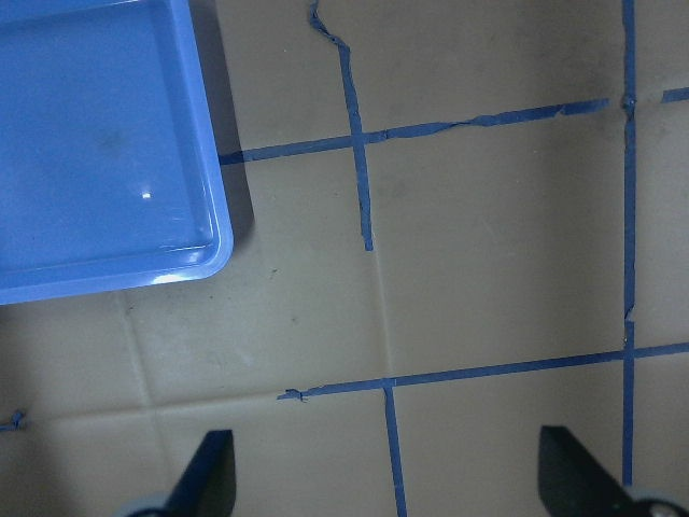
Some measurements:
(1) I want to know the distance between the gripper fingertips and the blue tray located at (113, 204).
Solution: 0.393 m
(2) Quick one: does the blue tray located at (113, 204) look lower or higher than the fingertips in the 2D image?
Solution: higher
